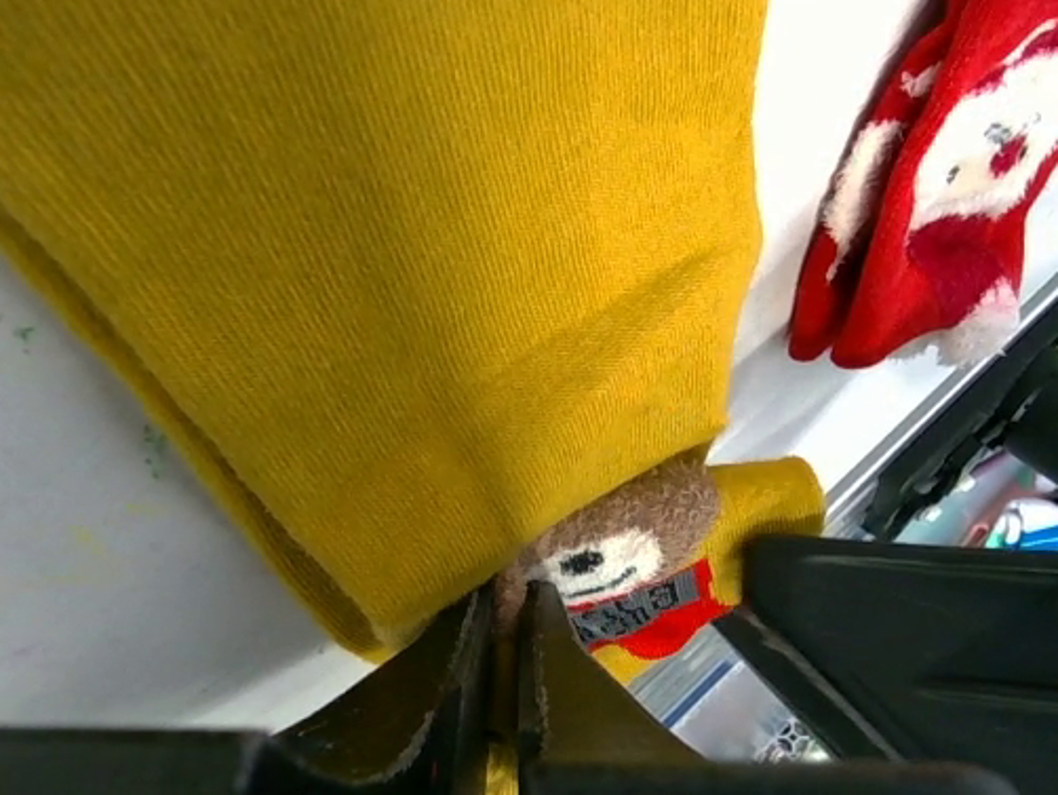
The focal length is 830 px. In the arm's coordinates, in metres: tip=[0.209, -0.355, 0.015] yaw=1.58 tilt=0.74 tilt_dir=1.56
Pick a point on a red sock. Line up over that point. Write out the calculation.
Red sock: pixel (1037, 49)
Going straight down, the gripper lands at: (489, 572)
Offset right in the picture: about 0.119 m
Offset up in the picture: about 0.064 m
Picture right, in the arm's axes = (cos(yaw), sin(yaw)) = (cos(1.58), sin(1.58)) = (-0.009, 1.000)
Picture up, in the arm's axes = (-sin(yaw), cos(yaw)) = (-1.000, -0.009)
Move = offset right * picture right + offset up * picture up = 0.119 * (-0.009, 1.000) + 0.064 * (-1.000, -0.009) = (-0.065, 0.118) m
Goal = tip + move = (0.209, -0.355) + (-0.065, 0.118) = (0.144, -0.237) m
Length of the move = sqrt((-0.065)^2 + 0.118^2) = 0.135 m
Lined up before moving (within 0.02 m)? 0.135 >= 0.02, so no
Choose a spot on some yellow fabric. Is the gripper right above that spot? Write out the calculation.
Yellow fabric: pixel (409, 247)
Going straight down, the gripper lands at: (489, 572)
Offset right in the picture: about -0.009 m
Offset up in the picture: about 0.076 m
Picture right, in the arm's axes = (cos(yaw), sin(yaw)) = (cos(1.58), sin(1.58)) = (-0.009, 1.000)
Picture up, in the arm's axes = (-sin(yaw), cos(yaw)) = (-1.000, -0.009)
Move = offset right * picture right + offset up * picture up = -0.009 * (-0.009, 1.000) + 0.076 * (-1.000, -0.009) = (-0.076, -0.010) m
Goal = tip + move = (0.209, -0.355) + (-0.076, -0.010) = (0.133, -0.365) m
Length of the move = sqrt((-0.076)^2 + (-0.010)^2) = 0.077 m
Lined up (within 0.02 m)? 0.077 >= 0.02, so no
